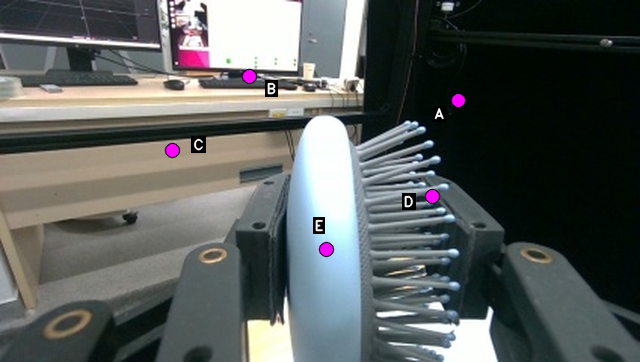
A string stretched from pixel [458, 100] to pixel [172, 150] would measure 1.14 m.
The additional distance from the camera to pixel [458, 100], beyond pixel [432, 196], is 1.22 m.
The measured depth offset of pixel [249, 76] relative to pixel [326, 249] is 1.55 m.
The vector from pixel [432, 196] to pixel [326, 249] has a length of 0.04 m.
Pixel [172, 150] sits 1.24 m from the camera.
